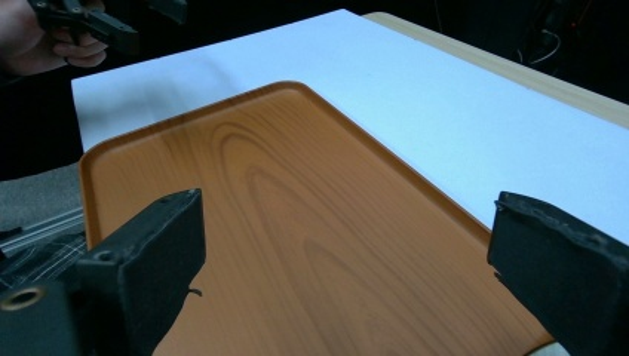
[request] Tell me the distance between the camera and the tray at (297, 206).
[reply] 0.287m.
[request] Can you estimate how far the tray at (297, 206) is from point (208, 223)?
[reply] 0.078m.
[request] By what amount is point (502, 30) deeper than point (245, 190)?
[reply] 1.011m.
